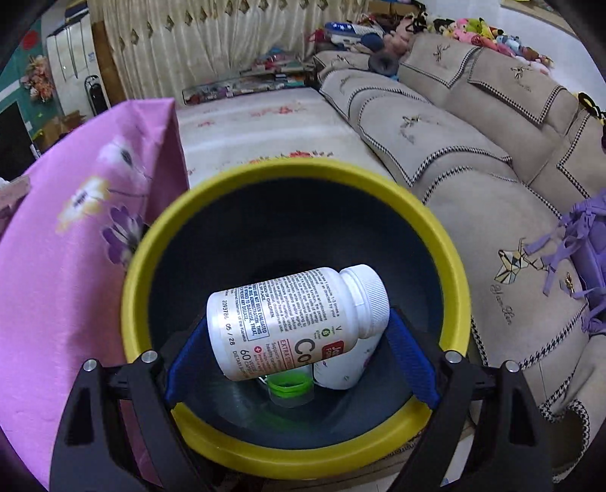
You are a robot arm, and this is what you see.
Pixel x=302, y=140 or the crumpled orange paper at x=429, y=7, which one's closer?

No crumpled orange paper in view.

Find a white supplement bottle and give the pixel.

x=295, y=318

depth of pixel x=473, y=282
Don't use digits.

Forty-eight centimetres.

Point to the yellow-rimmed trash bin.

x=295, y=446

dist pixel x=118, y=139 to pixel x=281, y=248? Don't use digits.

Twenty-two centimetres.

In this photo, does the beige sofa at x=474, y=159 lie less than 40 centimetres from the point the shot was taken from? Return a boolean.

False

